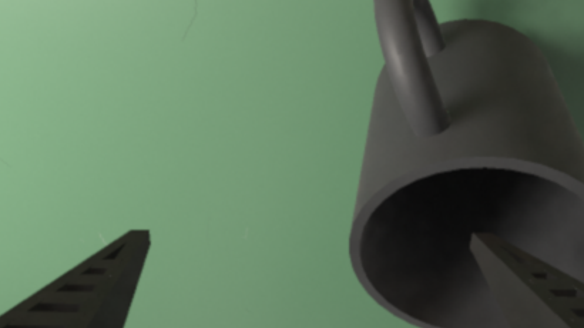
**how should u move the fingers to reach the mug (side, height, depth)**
Right by 4.1 centimeters, up by 2.5 centimeters, forward by 1.0 centimeters

